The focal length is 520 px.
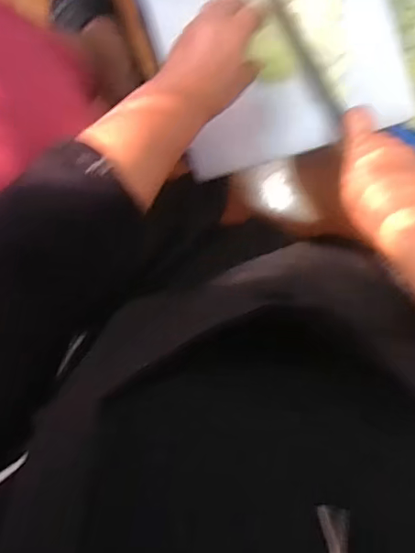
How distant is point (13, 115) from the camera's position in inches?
15.59

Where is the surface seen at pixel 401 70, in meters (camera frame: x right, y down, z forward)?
(0.207, -0.218, 0.510)

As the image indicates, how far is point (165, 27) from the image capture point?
0.517m

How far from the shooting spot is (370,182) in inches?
16.52

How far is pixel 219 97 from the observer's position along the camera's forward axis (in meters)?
0.433

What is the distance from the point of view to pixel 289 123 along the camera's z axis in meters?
0.546

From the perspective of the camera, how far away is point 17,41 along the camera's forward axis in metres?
0.406

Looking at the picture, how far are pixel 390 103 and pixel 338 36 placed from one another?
9.2cm

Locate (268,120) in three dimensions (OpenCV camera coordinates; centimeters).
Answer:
(6.6, -17.0, 54.6)

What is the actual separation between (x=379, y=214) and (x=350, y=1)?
25.4 centimetres

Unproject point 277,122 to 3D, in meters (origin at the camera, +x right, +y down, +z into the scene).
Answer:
(0.075, -0.168, 0.546)

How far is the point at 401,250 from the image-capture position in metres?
0.400

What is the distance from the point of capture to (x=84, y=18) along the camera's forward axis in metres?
0.741

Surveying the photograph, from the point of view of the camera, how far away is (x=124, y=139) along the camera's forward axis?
384 mm
